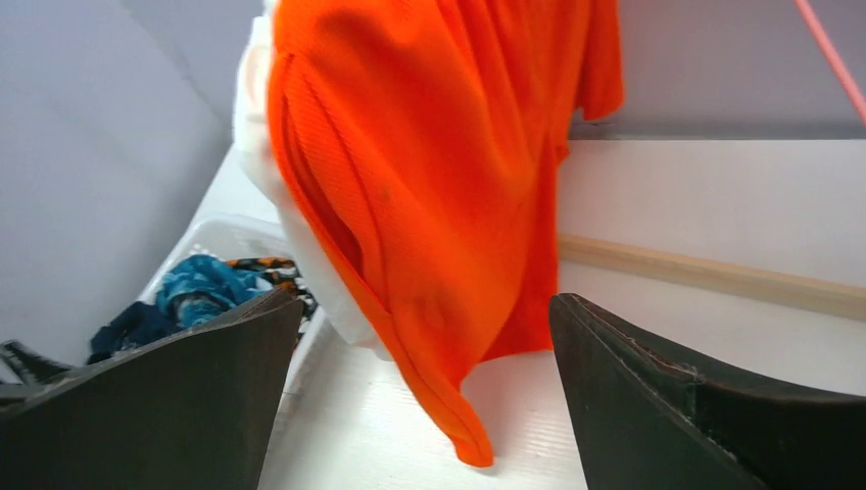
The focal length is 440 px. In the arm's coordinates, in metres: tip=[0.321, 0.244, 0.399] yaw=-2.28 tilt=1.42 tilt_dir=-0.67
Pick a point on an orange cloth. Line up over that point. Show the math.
Orange cloth: at (459, 280)
Going straight down, the gripper lands at: (515, 440)
Offset right in the image ≈ -0.006 m
Offset up in the image ≈ 0.057 m
Image right, in the arm's axes = (cos(yaw), sin(yaw)) = (cos(-2.28), sin(-2.28)) = (-0.651, -0.759)
Image up, in the arm's axes = (-sin(yaw), cos(yaw)) = (0.759, -0.651)
Move = offset right · image right + offset up · image up = -0.006 · (-0.651, -0.759) + 0.057 · (0.759, -0.651) = (0.047, -0.033) m
Goal = tip + move = (0.321, 0.244) + (0.047, -0.033) = (0.368, 0.211) m
Length of the move = √(0.047² + (-0.033)²) = 0.057 m
Lined up already (within 0.02 m)? 0.057 ≥ 0.02, so no
